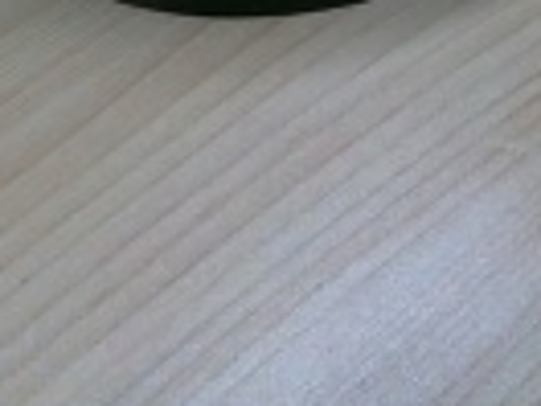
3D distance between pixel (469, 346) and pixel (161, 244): 5.9 cm
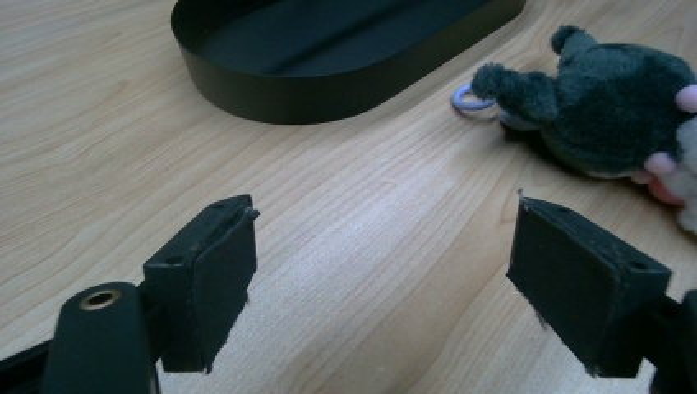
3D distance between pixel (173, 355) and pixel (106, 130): 17.3 cm
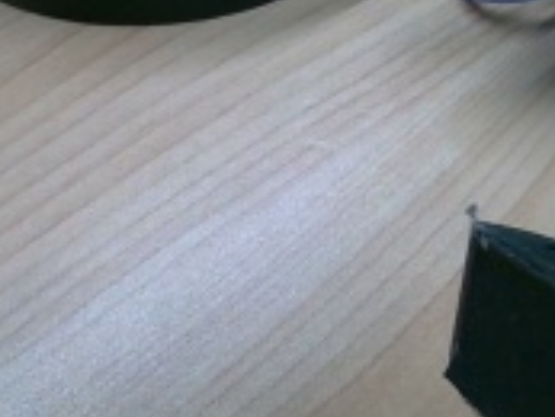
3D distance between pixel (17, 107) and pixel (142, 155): 3.5 cm
